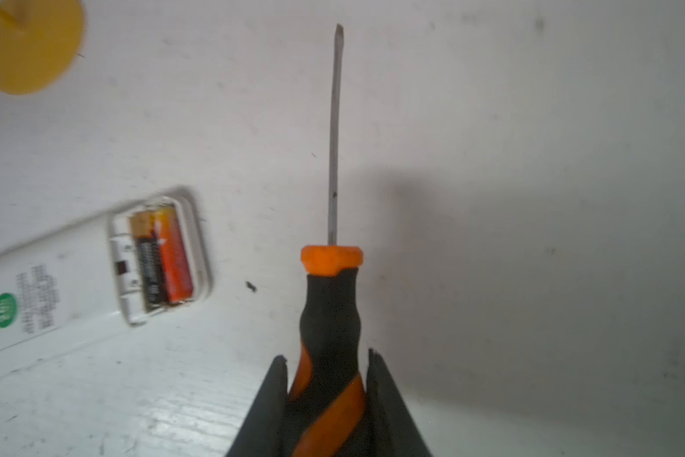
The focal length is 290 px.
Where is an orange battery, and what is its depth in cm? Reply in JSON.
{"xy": [165, 218], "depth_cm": 14.1}
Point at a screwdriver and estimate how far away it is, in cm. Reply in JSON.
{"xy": [324, 430], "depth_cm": 6.4}
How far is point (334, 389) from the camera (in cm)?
7.6
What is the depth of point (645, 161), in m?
0.13
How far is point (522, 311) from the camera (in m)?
0.13
